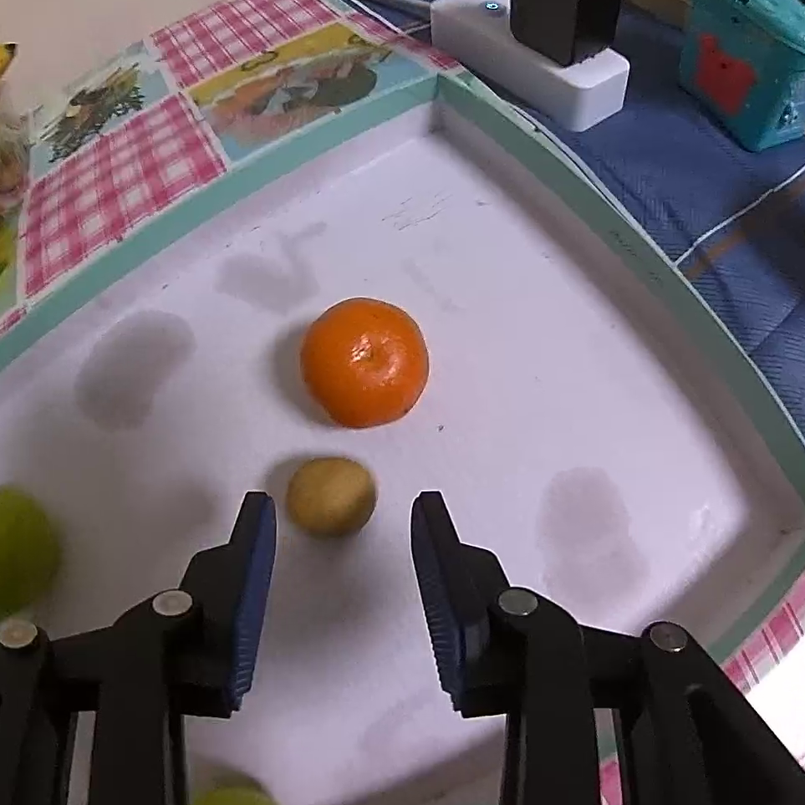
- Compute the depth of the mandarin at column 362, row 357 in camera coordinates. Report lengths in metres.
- Roughly 0.144 m from the viewpoint.
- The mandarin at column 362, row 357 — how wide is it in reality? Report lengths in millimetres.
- About 36 mm, judging by the image.
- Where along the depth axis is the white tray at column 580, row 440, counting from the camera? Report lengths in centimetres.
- 15.2 cm from the camera.
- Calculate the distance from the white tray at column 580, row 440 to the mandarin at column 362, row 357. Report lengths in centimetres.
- Somewhere around 7.6 cm.
